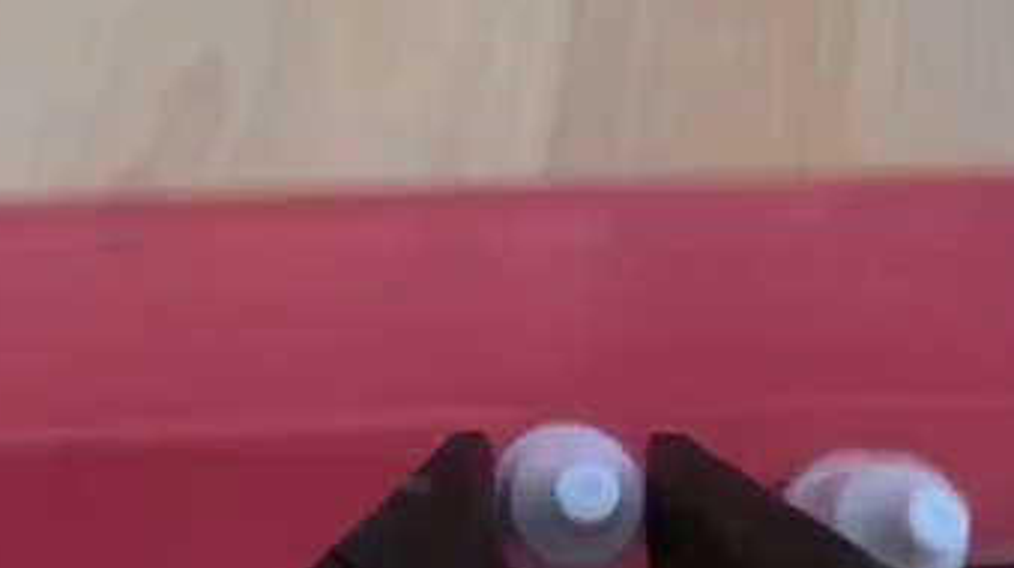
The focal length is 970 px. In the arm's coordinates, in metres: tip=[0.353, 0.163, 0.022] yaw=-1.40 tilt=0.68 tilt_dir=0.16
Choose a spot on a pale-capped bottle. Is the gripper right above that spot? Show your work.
Pale-capped bottle: pixel (566, 500)
Spot straight below the gripper: (570, 504)
Gap right in the picture ~ -0.001 m
Gap up in the picture ~ -0.001 m
Picture right, in the arm's axes = (cos(yaw), sin(yaw)) = (cos(-1.40), sin(-1.40)) = (0.170, -0.985)
Picture up, in the arm's axes = (-sin(yaw), cos(yaw)) = (0.985, 0.170)
Move = gap right * picture right + gap up * picture up = -0.001 * (0.170, -0.985) + (-0.001) * (0.985, 0.170) = (-0.001, 0.001) m
Goal = tip + move = (0.353, 0.163) + (-0.001, 0.001) = (0.352, 0.164) m
Distance to move = sqrt((-0.001)**2 + 0.001**2) = 0.001 m
Lined up (within 0.02 m)? 0.001 < 0.02, so yes
